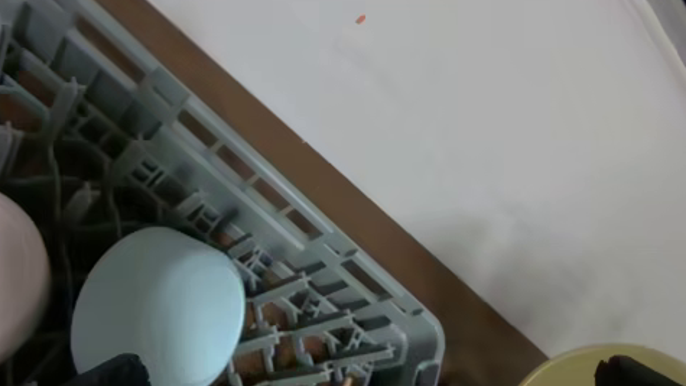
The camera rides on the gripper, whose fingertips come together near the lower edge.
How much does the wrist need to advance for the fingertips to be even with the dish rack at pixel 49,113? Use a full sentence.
Only counting the approach direction, the dish rack at pixel 49,113 is forward of the fingertip plane by 280 mm.
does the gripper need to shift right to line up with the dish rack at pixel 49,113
No.
